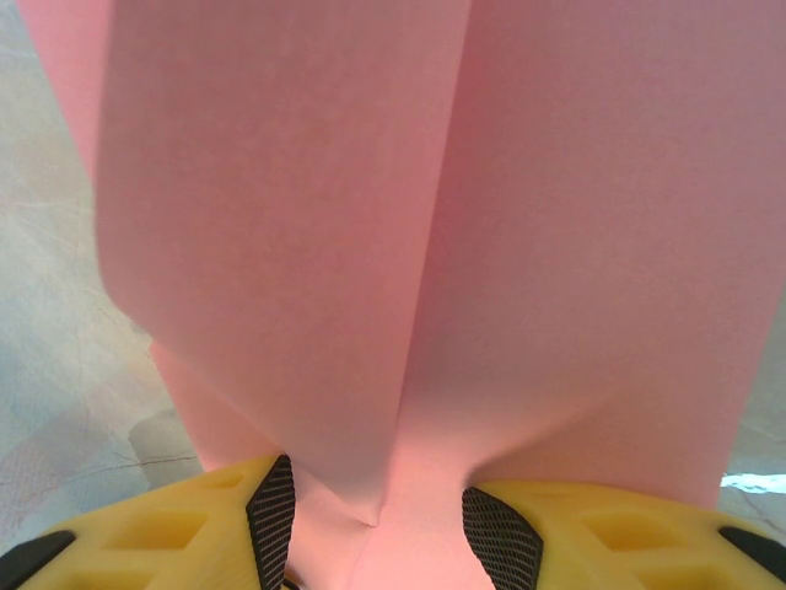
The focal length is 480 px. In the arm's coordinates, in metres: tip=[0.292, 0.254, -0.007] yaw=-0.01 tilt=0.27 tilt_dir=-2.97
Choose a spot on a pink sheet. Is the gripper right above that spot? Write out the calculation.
Pink sheet: at (317, 150)
Where the gripper would land: (395, 478)
Error right in the picture ≈ -0.009 m
Error up in the picture ≈ 0.062 m
Picture right, in the arm's axes = (cos(yaw), sin(yaw)) = (cos(-0.01), sin(-0.01)) = (1.000, -0.010)
Picture up, in the arm's axes = (-sin(yaw), cos(yaw)) = (0.010, 1.000)
Move = error right * picture right + error up * picture up = -0.009 * (1.000, -0.010) + 0.062 * (0.010, 1.000) = (-0.008, 0.062) m
Target = tip + move = (0.292, 0.254) + (-0.008, 0.062) = (0.284, 0.316) m
Length of the move = sqrt((-0.008)^2 + 0.062^2) = 0.063 m
Lined up (within 0.02 m)? 0.063 >= 0.02, so no
